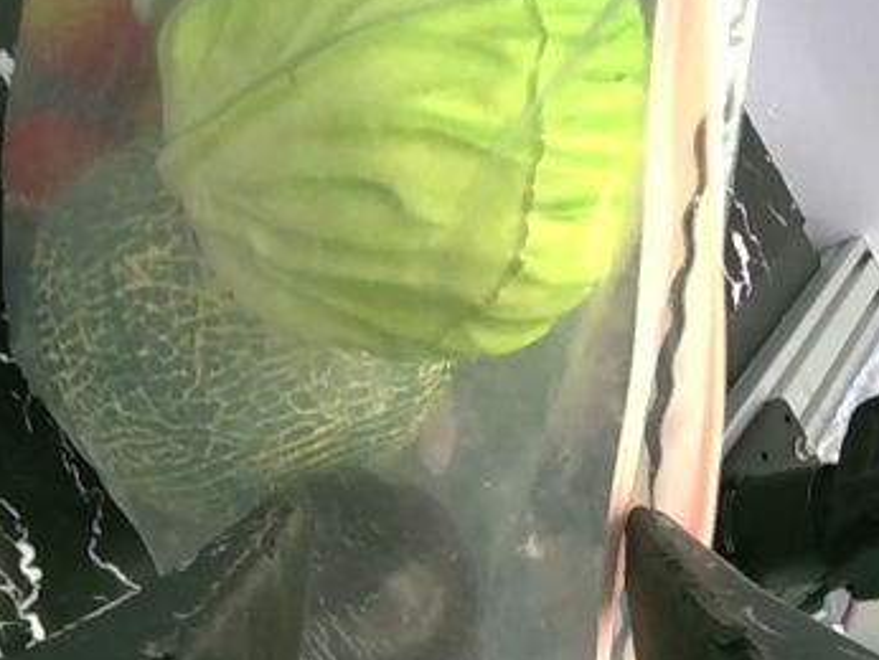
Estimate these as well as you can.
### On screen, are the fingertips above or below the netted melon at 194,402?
below

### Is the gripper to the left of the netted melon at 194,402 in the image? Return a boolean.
false

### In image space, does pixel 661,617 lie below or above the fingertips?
below

